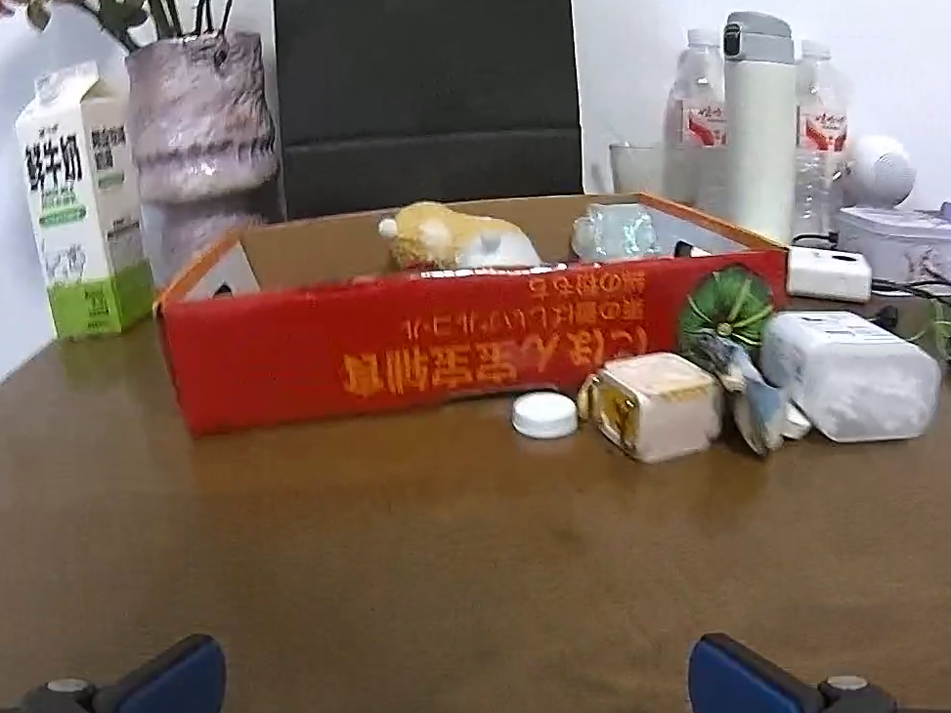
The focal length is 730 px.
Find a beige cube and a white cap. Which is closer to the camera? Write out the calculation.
Beige cube: pixel (656, 405), depth: about 29.0 cm
White cap: pixel (544, 417), depth: about 32.7 cm
Compare the depths: 29.0 < 32.7
Closer to the camera: beige cube
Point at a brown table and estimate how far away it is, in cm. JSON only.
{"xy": [367, 568], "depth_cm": 25.0}
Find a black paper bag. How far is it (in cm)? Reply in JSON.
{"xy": [426, 51], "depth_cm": 52.7}
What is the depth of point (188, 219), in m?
0.579
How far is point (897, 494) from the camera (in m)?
0.264
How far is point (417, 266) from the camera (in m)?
0.495
